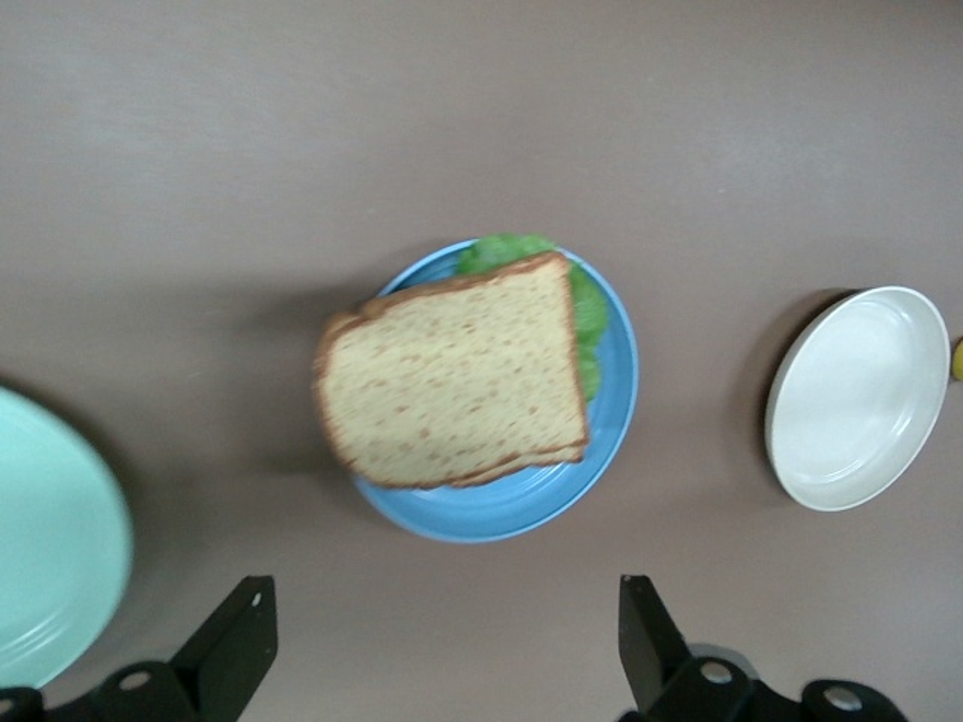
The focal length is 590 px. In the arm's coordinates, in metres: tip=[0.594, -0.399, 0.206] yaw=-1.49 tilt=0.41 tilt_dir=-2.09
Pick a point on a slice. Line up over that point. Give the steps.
Slice: pixel (446, 384)
Where the gripper would land: (362, 396)
Offset right in the image ≈ 0.044 m
Offset up in the image ≈ 0.002 m
Image right, in the arm's axes = (cos(yaw), sin(yaw)) = (cos(-1.49), sin(-1.49)) = (0.081, -0.997)
Image up, in the arm's axes = (-sin(yaw), cos(yaw)) = (0.997, 0.081)
Move = offset right · image right + offset up · image up = 0.044 · (0.081, -0.997) + 0.002 · (0.997, 0.081) = (0.006, -0.044) m
Goal = tip + move = (0.594, -0.399) + (0.006, -0.044) = (0.600, -0.443) m
Distance to move = √(0.006² + (-0.044)²) = 0.044 m
Lined up before moving (within 0.02 m)? 0.044 ≥ 0.02, so no
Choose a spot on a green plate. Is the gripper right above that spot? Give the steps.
Green plate: pixel (65, 519)
Where the gripper would land: (362, 396)
Offset right in the image ≈ -0.158 m
Offset up in the image ≈ -0.059 m
Image right, in the arm's axes = (cos(yaw), sin(yaw)) = (cos(-1.49), sin(-1.49)) = (0.081, -0.997)
Image up, in the arm's axes = (-sin(yaw), cos(yaw)) = (0.997, 0.081)
Move = offset right · image right + offset up · image up = -0.158 · (0.081, -0.997) + (-0.059) · (0.997, 0.081) = (-0.072, 0.153) m
Goal = tip + move = (0.594, -0.399) + (-0.072, 0.153) = (0.522, -0.246) m
Distance to move = √((-0.072)² + 0.153²) = 0.169 m
Lined up (within 0.02 m)? 0.169 ≥ 0.02, so no
